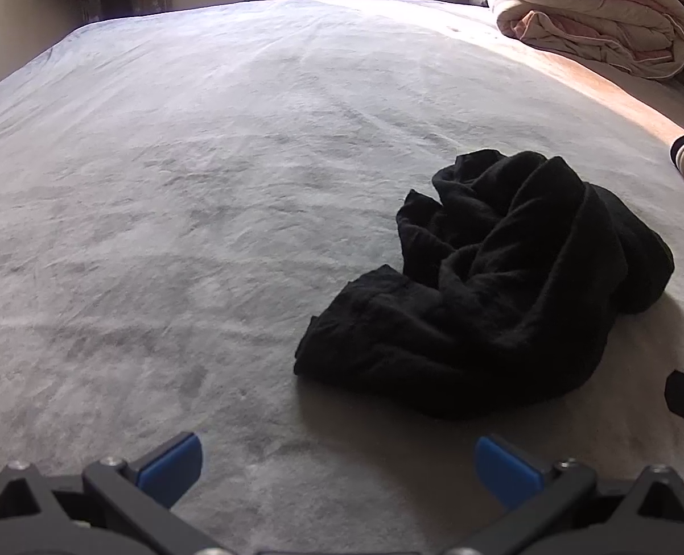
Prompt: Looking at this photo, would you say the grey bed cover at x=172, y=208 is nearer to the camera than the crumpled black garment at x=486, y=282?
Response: No

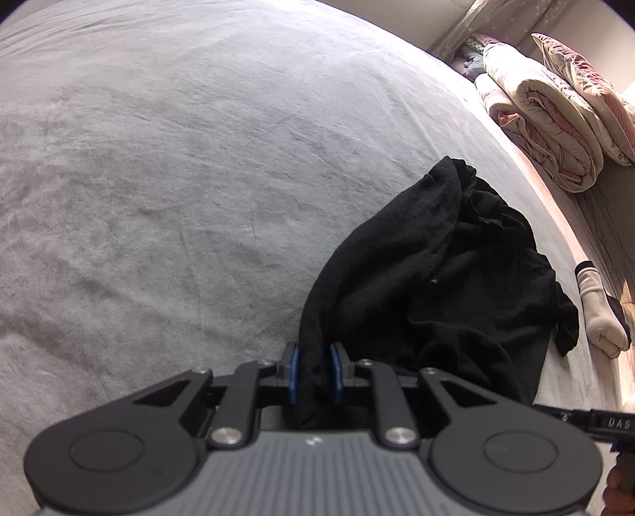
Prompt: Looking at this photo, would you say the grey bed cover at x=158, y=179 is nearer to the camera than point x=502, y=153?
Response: Yes

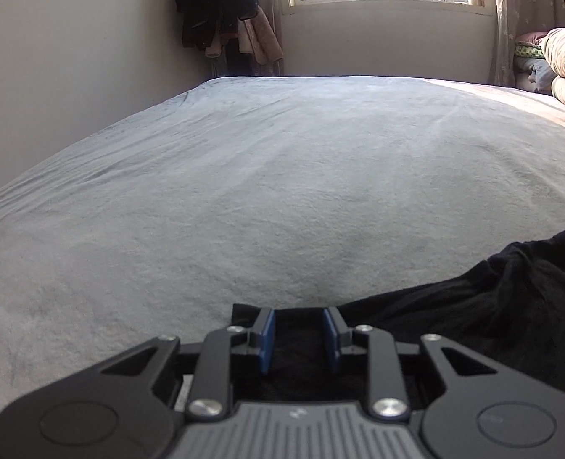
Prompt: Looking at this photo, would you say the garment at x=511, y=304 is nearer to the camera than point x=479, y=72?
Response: Yes

